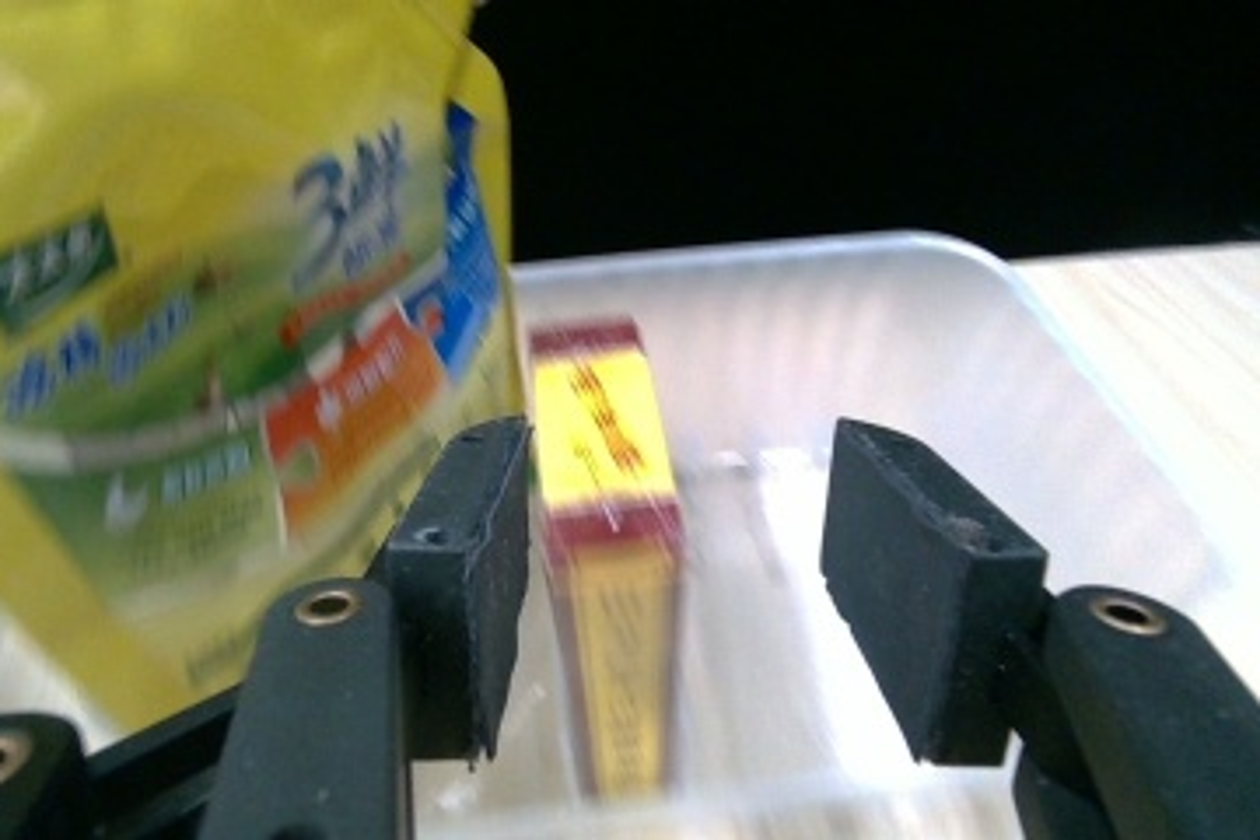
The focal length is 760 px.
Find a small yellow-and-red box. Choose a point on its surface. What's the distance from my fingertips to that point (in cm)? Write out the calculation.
Where the fingertips would meet: at (664, 464), depth ≈ 11.2 cm
Small yellow-and-red box: at (607, 561), depth ≈ 12.8 cm
Ahead = object depth − fingertip depth = 12.8 − 11.2 = 1.6 cm
Right of the fingertips ≈ -0.8 cm
Down from the fingertips ≈ 1.7 cm
Distance = √(ahead² + right² + down²) = √(1.6² + (-0.8)² + 1.7²) = 2.5 cm
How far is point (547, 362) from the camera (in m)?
0.154
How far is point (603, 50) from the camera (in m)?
0.778
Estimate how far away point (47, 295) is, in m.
0.093
